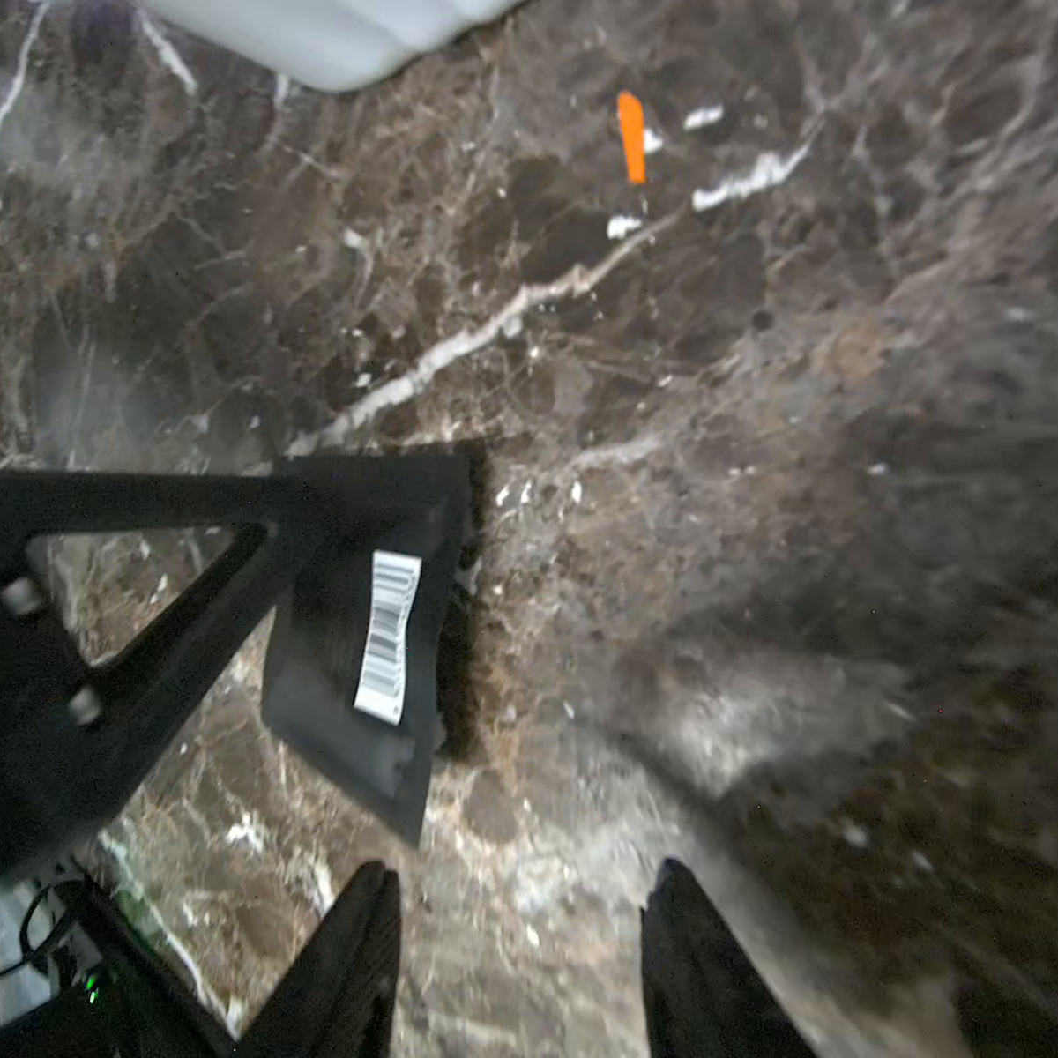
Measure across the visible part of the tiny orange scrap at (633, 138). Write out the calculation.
True size: about 1.6 cm
Edge pixels: (628, 91), (639, 185)
Size in pixels = sqrt((639 - 628)^2 + (185 - 91)^2) = 95 px
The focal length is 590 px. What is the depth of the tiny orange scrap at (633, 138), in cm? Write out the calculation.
Depth = focal length * true size / size in pixels = 590 * 1.6 / 95 = 9.9 cm
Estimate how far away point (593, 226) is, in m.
0.112
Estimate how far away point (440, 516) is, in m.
0.130
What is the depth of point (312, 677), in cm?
15.2
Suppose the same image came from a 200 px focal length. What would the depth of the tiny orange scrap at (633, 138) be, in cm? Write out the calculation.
Depth = focal length * true size / size in pixels = 200 * 1.6 / 95 = 3.4 cm
